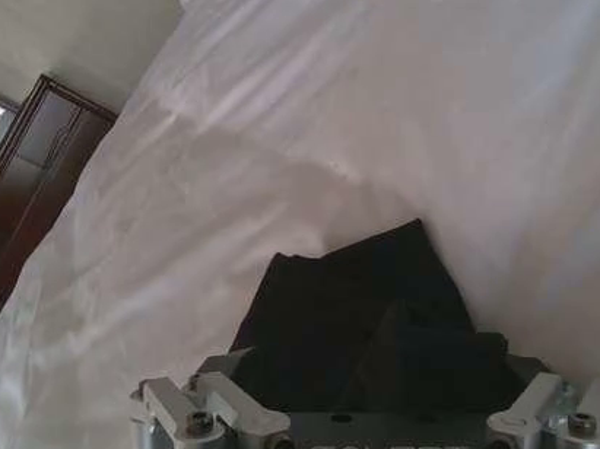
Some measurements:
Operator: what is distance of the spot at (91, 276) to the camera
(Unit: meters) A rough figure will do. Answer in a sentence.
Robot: The spot at (91, 276) is at a depth of 0.73 meters.
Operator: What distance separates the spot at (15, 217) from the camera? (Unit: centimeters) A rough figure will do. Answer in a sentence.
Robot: The camera is separated from the spot at (15, 217) by 292 centimeters.
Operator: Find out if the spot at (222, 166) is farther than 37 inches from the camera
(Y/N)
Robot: N
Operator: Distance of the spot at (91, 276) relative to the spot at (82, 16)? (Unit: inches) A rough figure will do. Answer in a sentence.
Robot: The estimated distance from the spot at (91, 276) to the spot at (82, 16) is 114 inches.
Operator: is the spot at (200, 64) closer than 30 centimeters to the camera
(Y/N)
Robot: N
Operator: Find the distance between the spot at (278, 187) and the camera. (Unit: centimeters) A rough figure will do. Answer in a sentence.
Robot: The distance between the lens and the spot at (278, 187) is 39 centimeters.
